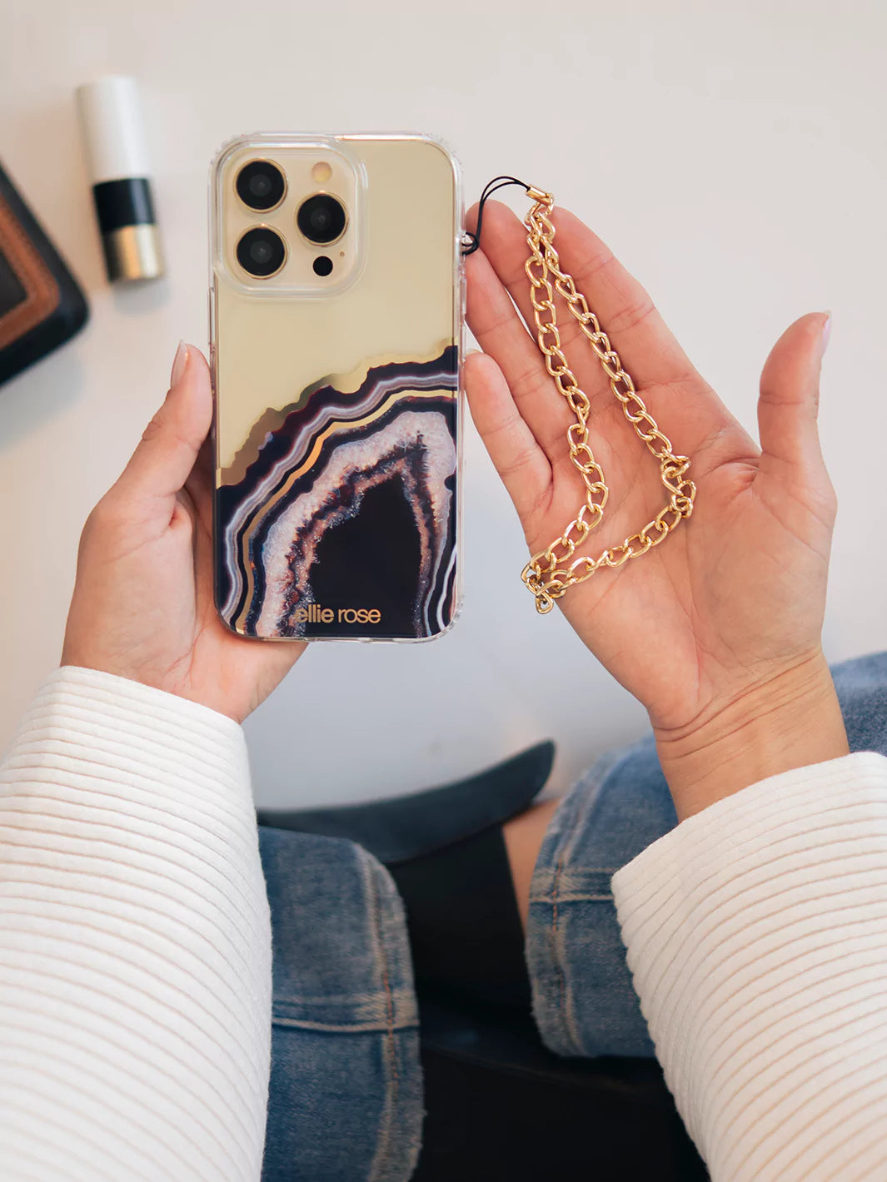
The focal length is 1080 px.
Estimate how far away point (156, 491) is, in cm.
31.4
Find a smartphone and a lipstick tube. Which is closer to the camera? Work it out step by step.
Smartphone: at (337, 385), depth ≈ 32.0 cm
Lipstick tube: at (120, 177), depth ≈ 38.7 cm
Compare the depths: 32.0 < 38.7
Answer: smartphone
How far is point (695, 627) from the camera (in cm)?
32.1
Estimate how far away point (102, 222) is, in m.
0.393
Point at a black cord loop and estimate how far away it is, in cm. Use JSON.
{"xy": [480, 208], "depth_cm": 32.5}
